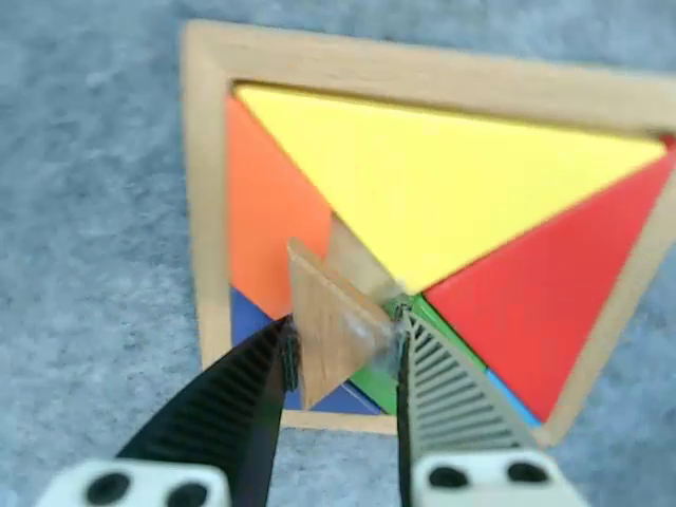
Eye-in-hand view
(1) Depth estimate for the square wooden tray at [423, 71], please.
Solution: 10 cm
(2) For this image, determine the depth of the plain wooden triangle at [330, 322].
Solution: 12 cm
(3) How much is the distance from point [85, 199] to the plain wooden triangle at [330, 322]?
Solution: 7 cm
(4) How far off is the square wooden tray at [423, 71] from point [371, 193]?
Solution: 3 cm
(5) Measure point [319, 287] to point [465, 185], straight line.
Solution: 4 cm
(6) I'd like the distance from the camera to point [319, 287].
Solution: 11 cm
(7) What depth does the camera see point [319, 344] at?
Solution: 12 cm
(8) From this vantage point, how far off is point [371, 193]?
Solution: 11 cm
